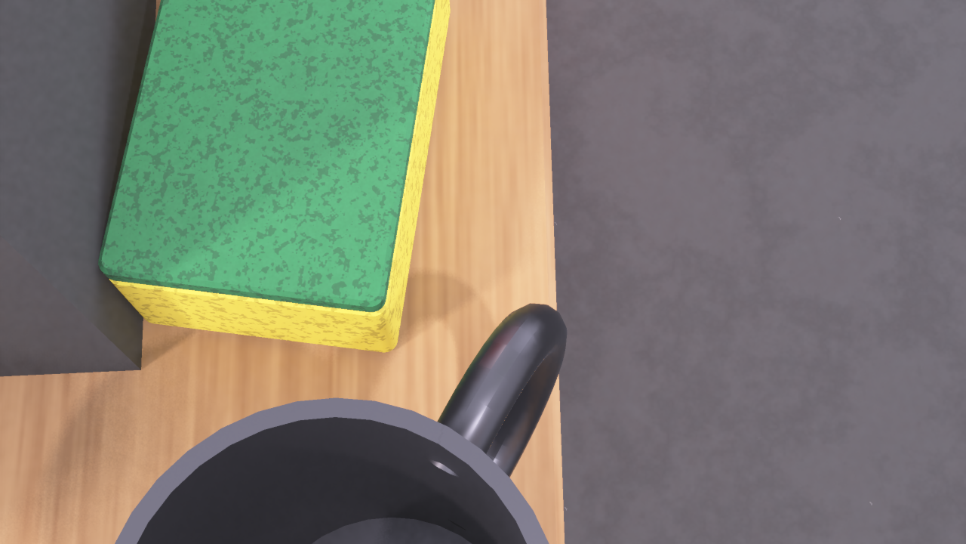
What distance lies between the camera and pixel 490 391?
0.704ft

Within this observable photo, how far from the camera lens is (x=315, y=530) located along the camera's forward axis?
0.289m

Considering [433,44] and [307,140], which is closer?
[307,140]

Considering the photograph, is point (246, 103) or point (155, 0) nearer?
point (246, 103)

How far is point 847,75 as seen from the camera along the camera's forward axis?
3.975 feet

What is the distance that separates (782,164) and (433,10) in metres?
0.920

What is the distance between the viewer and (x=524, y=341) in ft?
0.724

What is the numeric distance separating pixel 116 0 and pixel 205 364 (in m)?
0.089

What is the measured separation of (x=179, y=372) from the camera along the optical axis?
0.316 meters

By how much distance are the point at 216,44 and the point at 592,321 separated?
2.822ft

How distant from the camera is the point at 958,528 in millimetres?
1078

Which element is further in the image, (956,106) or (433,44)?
(956,106)

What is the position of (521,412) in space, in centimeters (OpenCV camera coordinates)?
(0.8, 2.9, 27.2)

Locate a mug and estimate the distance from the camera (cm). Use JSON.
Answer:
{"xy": [371, 462], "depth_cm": 23.4}

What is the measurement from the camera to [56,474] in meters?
0.308

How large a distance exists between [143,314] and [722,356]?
0.868 meters

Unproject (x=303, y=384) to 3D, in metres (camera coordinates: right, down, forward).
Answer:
(-0.043, 0.027, 0.314)

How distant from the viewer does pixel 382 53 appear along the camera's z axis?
11.72 inches
